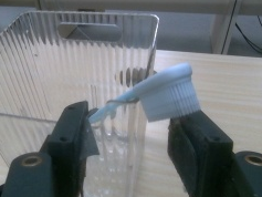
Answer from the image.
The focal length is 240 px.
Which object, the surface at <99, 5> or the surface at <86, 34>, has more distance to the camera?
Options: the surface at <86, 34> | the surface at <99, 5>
the surface at <99, 5>
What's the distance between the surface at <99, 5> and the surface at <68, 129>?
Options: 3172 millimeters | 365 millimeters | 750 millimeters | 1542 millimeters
1542 millimeters
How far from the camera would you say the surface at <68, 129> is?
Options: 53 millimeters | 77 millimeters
77 millimeters
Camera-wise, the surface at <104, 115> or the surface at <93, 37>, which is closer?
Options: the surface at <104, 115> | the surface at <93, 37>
the surface at <104, 115>
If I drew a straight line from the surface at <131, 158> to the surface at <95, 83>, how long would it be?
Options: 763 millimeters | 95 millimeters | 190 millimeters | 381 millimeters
95 millimeters
